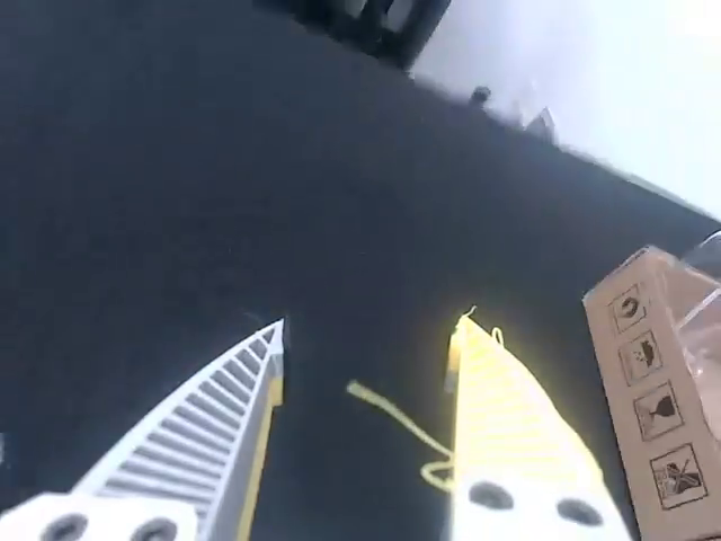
Please tell me the depth of the cardboard box @ [660, 382] as seen from the camera. Don't use digits. two hundred thirty-eight millimetres
Camera distance of pixel [220, 327]? Don't use digits. two hundred eleven millimetres
The cardboard box @ [660, 382] is how far from pixel [481, 43]? Don't use digits. one thousand four hundred ninety-five millimetres
Which has more distance from the camera: pixel [481, 43] or pixel [149, 156]? pixel [481, 43]
Roughly how much farther back than pixel [651, 448] is pixel [679, 256]? Don't use digits. one hundred seventy-six millimetres
Straight-line distance, pixel [220, 327] to pixel [279, 448]? Don't use digits. fifty-four millimetres
So how far away from us is pixel [279, 448] in this picture? Don't use digits. one hundred ninety-one millimetres
